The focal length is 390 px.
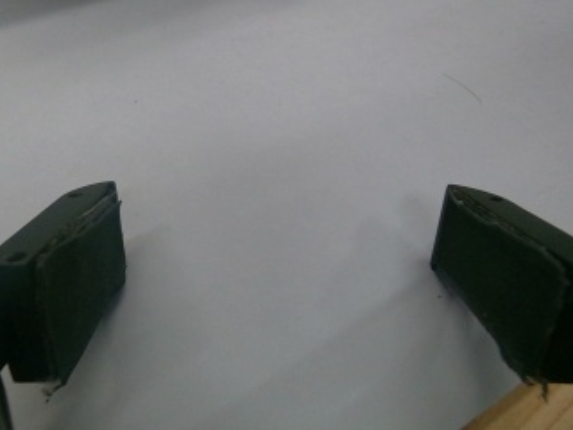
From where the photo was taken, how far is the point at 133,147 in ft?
0.40

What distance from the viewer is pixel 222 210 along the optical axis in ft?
0.37

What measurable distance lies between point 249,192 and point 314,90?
53 millimetres

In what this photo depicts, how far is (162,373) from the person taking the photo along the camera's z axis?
87 mm

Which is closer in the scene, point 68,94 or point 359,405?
point 359,405

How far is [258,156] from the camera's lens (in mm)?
125

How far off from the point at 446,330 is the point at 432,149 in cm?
6.1

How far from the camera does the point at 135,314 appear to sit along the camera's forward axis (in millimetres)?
94

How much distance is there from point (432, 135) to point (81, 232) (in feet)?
0.38

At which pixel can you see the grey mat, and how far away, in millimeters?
(278,108), 138 millimeters

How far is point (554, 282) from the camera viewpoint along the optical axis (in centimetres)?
6.4

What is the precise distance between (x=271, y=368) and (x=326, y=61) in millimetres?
118

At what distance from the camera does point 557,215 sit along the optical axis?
12.2 centimetres

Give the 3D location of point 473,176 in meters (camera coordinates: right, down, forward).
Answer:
(0.059, -0.012, 0.128)

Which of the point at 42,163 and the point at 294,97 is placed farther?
the point at 294,97

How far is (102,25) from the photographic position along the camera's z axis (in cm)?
15.8

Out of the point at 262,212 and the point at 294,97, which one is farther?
the point at 294,97

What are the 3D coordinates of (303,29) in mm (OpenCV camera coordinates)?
(7, -79, 166)
